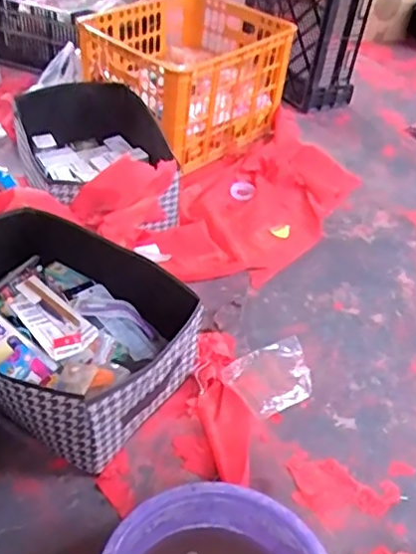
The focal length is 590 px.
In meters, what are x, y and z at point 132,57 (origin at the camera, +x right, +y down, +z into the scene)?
(-0.217, -0.623, 1.748)

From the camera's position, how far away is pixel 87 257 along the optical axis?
1.097 m

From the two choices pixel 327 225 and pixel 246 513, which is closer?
pixel 246 513

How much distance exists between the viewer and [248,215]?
146.2 cm

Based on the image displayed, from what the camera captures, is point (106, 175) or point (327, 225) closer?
point (106, 175)

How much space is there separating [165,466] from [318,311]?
49.5 centimetres

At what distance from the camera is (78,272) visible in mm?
1126

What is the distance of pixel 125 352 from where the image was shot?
1.024 meters

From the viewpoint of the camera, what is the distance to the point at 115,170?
3.839 ft

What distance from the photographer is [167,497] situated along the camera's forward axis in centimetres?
77.9

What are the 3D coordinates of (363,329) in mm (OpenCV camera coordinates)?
(318, 110, 1236)

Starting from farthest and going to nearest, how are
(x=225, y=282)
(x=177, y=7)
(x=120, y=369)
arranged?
(x=177, y=7) > (x=225, y=282) > (x=120, y=369)

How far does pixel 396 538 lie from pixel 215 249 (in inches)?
27.23

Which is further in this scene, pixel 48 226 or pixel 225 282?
pixel 225 282

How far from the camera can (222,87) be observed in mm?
1576

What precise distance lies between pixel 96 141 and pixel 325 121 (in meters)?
0.760

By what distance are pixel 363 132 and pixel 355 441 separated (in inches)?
46.05

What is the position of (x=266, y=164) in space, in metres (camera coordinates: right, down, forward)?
(0.150, -0.291, 1.601)

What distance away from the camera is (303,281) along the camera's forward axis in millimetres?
1319

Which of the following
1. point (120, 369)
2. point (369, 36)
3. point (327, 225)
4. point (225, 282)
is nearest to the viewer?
point (120, 369)

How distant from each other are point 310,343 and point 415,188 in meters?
0.732

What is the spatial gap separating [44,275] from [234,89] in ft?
2.583

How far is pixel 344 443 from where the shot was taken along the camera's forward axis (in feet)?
3.309
